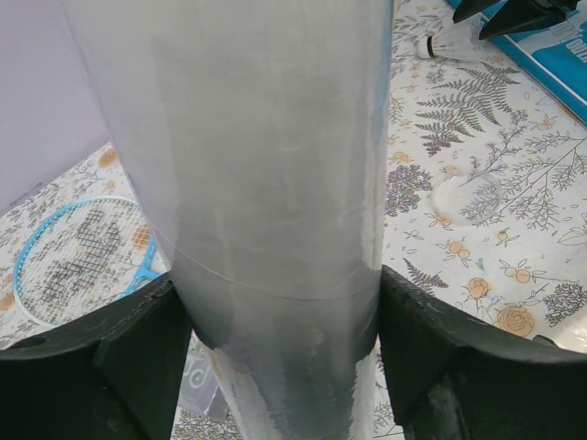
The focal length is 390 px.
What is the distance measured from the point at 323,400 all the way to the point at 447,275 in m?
0.277

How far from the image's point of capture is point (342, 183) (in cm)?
7.7

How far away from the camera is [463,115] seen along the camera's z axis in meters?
0.455

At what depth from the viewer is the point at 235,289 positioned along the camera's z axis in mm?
89

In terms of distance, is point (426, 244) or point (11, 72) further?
point (11, 72)

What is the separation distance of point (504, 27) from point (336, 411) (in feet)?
1.576

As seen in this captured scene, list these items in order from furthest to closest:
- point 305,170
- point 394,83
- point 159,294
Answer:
point 394,83, point 159,294, point 305,170

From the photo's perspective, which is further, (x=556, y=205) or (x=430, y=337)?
(x=556, y=205)

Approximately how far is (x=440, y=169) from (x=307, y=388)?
36.4 centimetres

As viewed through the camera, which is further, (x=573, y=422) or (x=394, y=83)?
(x=394, y=83)

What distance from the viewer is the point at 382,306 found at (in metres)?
0.128

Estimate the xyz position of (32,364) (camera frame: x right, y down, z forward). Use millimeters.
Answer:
(-35, 19, 51)

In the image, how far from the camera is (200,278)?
91 mm

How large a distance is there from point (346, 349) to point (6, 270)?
64.0cm

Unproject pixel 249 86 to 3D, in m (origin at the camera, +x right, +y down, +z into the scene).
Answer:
(-0.007, -0.021, 0.060)

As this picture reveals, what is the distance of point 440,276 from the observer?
1.201 ft

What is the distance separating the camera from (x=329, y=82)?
0.209 feet

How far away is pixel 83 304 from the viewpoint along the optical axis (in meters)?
0.486

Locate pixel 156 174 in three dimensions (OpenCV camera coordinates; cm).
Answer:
(-2.6, -0.9, 7.3)

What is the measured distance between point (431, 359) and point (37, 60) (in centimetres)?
65.3

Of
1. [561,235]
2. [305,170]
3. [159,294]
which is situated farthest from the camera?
[561,235]

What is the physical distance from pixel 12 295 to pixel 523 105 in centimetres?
70.0

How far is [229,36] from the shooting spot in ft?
0.182
